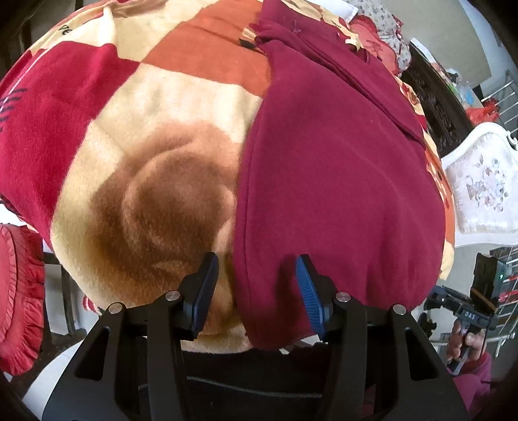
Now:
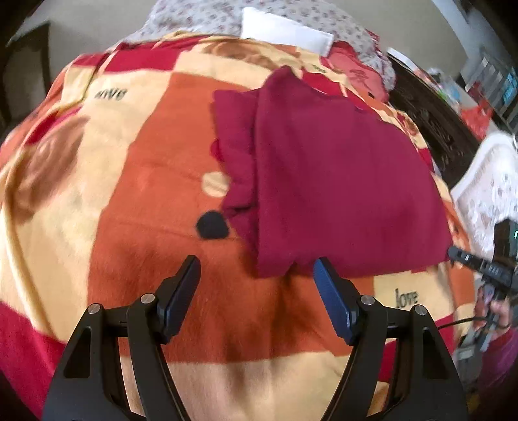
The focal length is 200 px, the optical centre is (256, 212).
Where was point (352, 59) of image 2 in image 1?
[371, 33]
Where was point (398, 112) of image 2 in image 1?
[404, 84]
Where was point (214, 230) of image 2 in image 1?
[246, 45]
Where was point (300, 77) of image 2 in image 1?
[318, 22]
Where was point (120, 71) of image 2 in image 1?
out of view
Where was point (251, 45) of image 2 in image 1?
out of view
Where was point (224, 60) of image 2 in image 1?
out of view
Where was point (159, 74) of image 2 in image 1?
out of view
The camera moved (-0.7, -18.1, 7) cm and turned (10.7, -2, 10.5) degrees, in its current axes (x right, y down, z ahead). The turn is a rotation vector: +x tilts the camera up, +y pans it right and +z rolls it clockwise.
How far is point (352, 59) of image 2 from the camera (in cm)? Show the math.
In image 1: (371, 33)
Lens distortion: too large to triangulate
Depth by eye ≈ 69.1 cm
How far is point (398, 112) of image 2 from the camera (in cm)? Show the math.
In image 1: (404, 84)
Lens distortion: too large to triangulate
Depth by eye ≈ 65.6 cm
